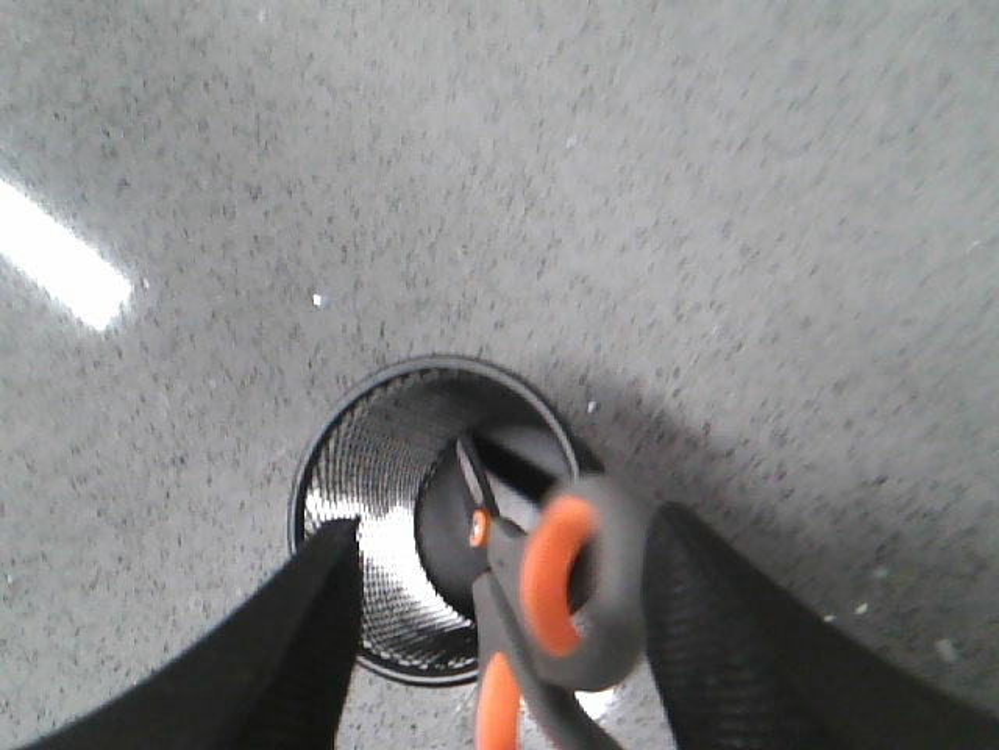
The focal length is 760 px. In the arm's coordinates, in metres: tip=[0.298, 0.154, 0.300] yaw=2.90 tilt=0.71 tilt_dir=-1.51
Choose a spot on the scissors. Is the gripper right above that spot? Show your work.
Scissors: at (547, 649)
Going straight down, the gripper lands at: (555, 574)
Offset right in the picture ~ -0.002 m
Offset up in the picture ~ -0.013 m
Picture right, in the arm's axes = (cos(yaw), sin(yaw)) = (cos(2.90), sin(2.90)) = (-0.971, 0.239)
Picture up, in the arm's axes = (-sin(yaw), cos(yaw)) = (-0.239, -0.971)
Move = offset right * picture right + offset up * picture up = -0.002 * (-0.971, 0.239) + (-0.013) * (-0.239, -0.971) = (0.005, 0.012) m
Target = tip + move = (0.298, 0.154) + (0.005, 0.012) = (0.303, 0.166) m
Length of the move = sqrt(0.005**2 + 0.012**2) = 0.013 m
Lined up (within 0.02 m)? 0.013 < 0.02, so yes
